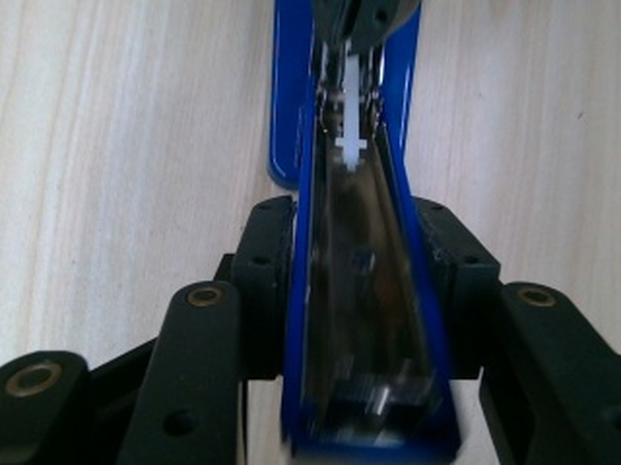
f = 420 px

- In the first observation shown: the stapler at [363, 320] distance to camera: 67 mm
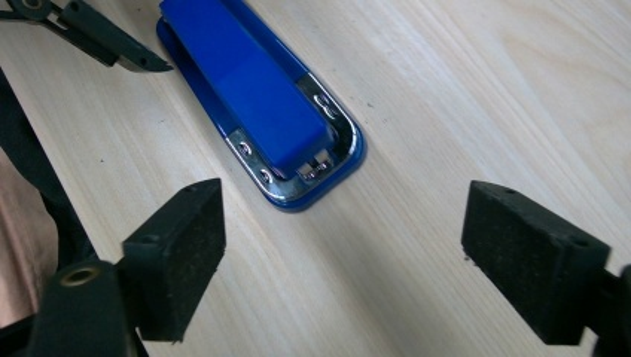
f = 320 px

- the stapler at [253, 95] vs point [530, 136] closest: The stapler at [253, 95]
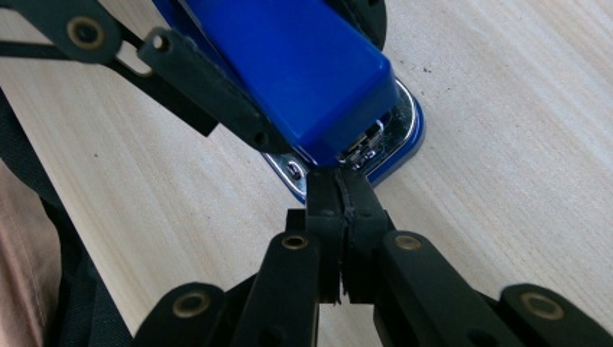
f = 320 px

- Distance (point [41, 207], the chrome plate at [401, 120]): 211 mm
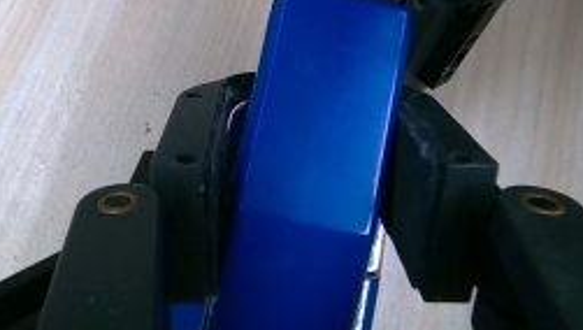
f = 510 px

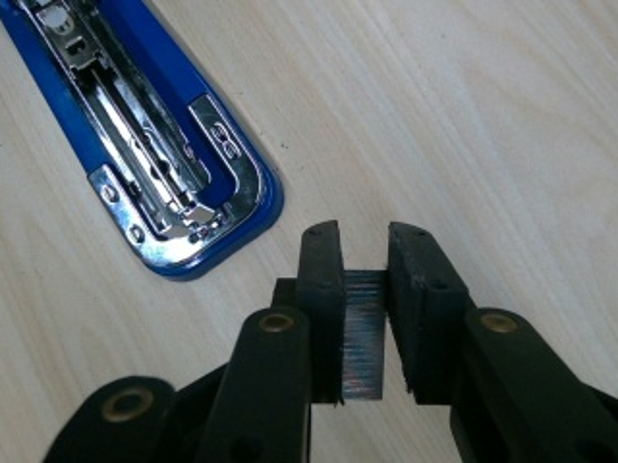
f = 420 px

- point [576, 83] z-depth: 153 mm
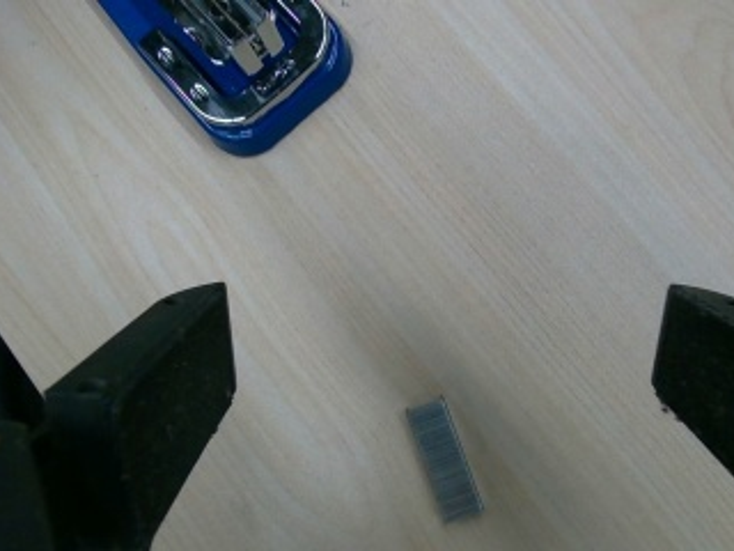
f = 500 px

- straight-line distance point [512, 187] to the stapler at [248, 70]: 90 mm
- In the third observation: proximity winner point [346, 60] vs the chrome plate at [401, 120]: Point [346, 60]
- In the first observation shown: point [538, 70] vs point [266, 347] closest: Point [266, 347]
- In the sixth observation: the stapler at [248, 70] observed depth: 148 mm
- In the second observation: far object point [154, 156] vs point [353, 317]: Point [154, 156]
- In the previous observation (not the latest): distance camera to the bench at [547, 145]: 152 mm
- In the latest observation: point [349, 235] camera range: 168 mm
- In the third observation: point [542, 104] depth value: 112 mm
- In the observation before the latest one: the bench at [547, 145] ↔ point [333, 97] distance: 82 mm
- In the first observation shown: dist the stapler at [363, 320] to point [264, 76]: 123 mm
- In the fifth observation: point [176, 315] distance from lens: 160 mm
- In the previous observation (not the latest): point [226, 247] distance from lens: 152 mm
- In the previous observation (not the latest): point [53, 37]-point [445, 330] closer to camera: Point [445, 330]
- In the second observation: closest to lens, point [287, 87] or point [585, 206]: Point [287, 87]
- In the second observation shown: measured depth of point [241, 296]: 162 mm
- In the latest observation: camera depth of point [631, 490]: 149 mm
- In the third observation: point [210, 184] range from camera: 135 mm
